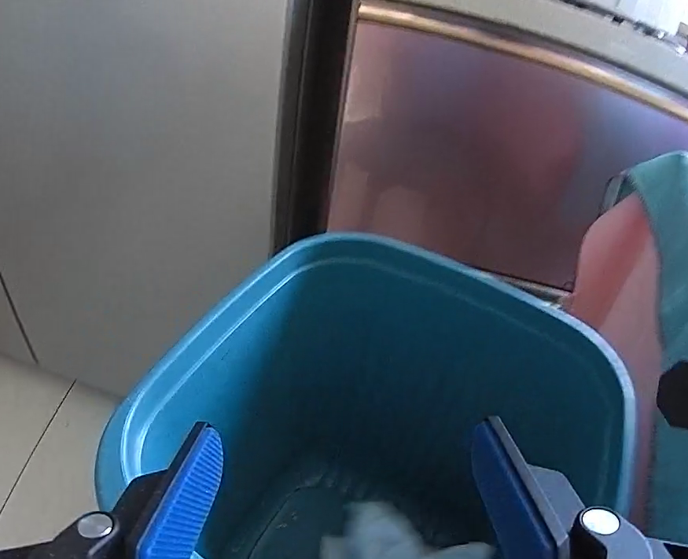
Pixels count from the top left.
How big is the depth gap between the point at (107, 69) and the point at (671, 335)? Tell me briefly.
Looks like 22.3 cm.
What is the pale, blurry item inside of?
A blue bin
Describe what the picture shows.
Two gripper fingers with blue pads are held over an open blue bin, with a plain grey panel and a shiny metal panel behind it.
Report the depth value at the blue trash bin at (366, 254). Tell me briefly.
Maybe 25.4 cm.
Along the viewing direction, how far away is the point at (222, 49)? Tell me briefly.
Around 42.3 cm.
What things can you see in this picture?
Blue bin, gripper fingers, grey panel, shiny metal panel, green cloth, tiled floor
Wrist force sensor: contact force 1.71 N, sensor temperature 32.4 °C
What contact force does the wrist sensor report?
1.71 N
